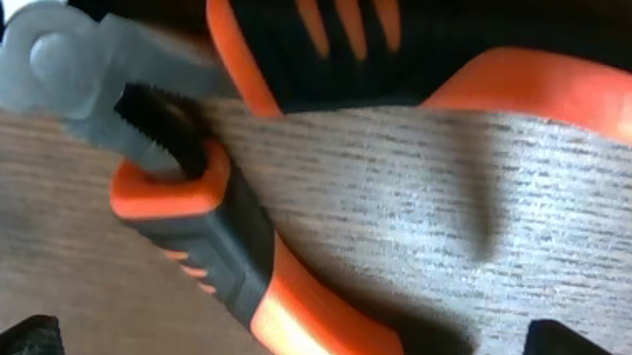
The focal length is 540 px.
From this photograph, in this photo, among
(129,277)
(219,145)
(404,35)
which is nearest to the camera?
(404,35)

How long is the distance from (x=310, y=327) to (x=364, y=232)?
0.021 m

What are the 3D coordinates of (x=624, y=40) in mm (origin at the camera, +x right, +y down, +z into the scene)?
(40, -18, 71)

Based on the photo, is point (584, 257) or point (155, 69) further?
point (584, 257)

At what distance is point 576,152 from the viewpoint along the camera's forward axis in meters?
0.095

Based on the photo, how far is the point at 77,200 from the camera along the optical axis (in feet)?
0.324

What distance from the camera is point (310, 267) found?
110 mm

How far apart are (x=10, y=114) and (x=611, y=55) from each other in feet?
0.298

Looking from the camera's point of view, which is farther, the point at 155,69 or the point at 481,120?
the point at 481,120

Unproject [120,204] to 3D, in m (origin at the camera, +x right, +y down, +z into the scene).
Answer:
(-0.029, 0.004, 0.080)

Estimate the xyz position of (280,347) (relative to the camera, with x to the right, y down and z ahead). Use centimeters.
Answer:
(-0.6, 3.0, 9.7)

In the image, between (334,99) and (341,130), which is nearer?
(334,99)

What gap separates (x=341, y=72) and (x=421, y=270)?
0.188 ft

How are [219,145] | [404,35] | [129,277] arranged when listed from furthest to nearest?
[129,277] → [219,145] → [404,35]

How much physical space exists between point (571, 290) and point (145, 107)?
93mm

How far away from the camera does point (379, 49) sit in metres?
0.066

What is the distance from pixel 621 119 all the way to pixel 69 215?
9.2cm

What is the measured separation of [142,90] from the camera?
77mm

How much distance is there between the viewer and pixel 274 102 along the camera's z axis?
0.069m

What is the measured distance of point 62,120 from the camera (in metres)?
0.073

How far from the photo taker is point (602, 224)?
0.105m

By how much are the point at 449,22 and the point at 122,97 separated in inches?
1.75

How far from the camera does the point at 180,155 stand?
0.079 meters
